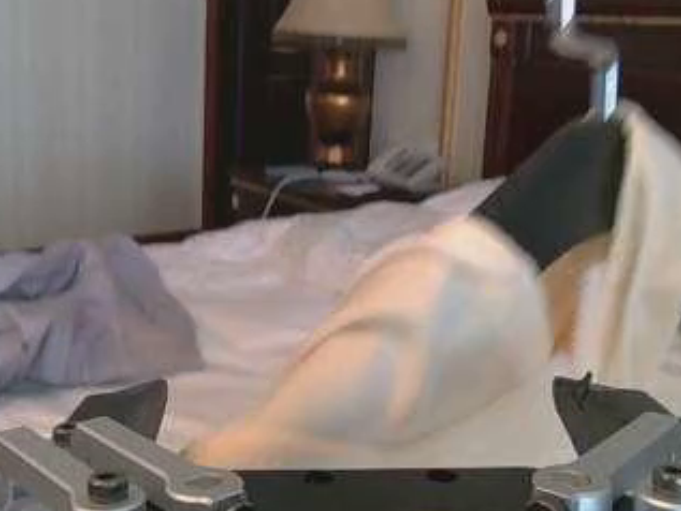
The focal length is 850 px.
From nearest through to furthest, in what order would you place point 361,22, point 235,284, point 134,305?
point 134,305
point 235,284
point 361,22

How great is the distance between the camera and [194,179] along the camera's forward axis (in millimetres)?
3925

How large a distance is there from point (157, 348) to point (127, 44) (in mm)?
2757

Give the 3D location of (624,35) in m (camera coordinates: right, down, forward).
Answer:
(0.710, -0.554, 2.108)

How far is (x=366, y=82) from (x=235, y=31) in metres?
1.058

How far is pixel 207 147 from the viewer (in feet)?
12.699

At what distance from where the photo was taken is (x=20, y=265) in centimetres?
114.7

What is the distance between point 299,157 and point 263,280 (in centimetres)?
237.3

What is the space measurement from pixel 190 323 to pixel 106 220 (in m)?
2.616

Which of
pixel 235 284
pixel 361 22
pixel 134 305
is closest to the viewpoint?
pixel 134 305

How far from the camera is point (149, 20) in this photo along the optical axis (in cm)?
360.3

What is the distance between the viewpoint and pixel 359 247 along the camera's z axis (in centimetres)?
157.4

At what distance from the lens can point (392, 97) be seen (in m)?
2.861

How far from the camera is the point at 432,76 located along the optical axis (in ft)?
8.866

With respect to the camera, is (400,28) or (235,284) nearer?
(235,284)

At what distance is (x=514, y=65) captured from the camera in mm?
2377

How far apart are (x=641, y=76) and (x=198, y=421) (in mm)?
1588

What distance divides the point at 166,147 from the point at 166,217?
0.330 meters

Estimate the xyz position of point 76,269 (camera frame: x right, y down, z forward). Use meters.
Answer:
(-0.378, 0.019, 1.201)

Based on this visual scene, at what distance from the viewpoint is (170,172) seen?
3.845m

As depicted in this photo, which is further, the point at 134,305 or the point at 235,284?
the point at 235,284

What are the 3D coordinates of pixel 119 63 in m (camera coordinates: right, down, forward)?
(-0.951, -0.827, 3.567)

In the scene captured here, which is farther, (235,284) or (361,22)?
(361,22)
